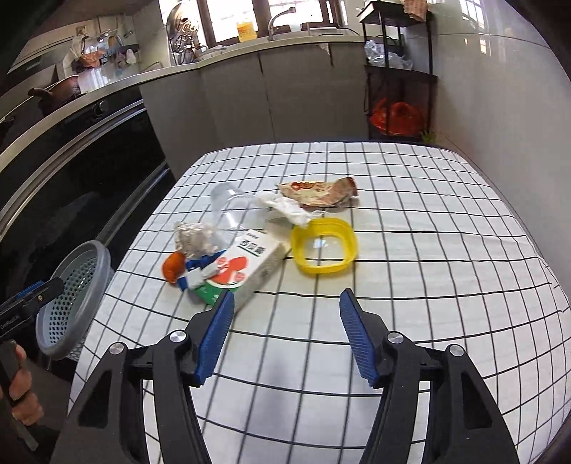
The green-and-white carton seen at (245, 267) is how far from the snack wrapper seen at (317, 192), in inches? Reply in plain English.
Straight-line distance, the snack wrapper seen at (317, 192) to the green-and-white carton seen at (245, 267): 6.5 inches.
How far away does the orange bag seen at (393, 114) sit from the point where this was shot, in inches? Reply in plain English.
Looking through the camera, the orange bag seen at (393, 114) is about 25.7 inches away.
In terms of distance from the camera, does the snack wrapper seen at (317, 192) exceed the green-and-white carton seen at (245, 267)? Answer yes or no.
Yes
Which one is farther, camera-wise: the surface at (343, 271) or the surface at (434, 151)? Reply in plain English.
Between the surface at (434, 151) and the surface at (343, 271), the one that lies farther from the camera is the surface at (434, 151).
Is the surface at (326, 295) nearer the camera than the orange scrap seen at (173, 266) is? Answer yes or no.
Yes
in the picture how much farther away the surface at (170, 212) is than the surface at (208, 418)
[inches] Reply in plain English.
From the viewpoint, the surface at (170, 212) is farther than the surface at (208, 418) by approximately 9.4 inches.
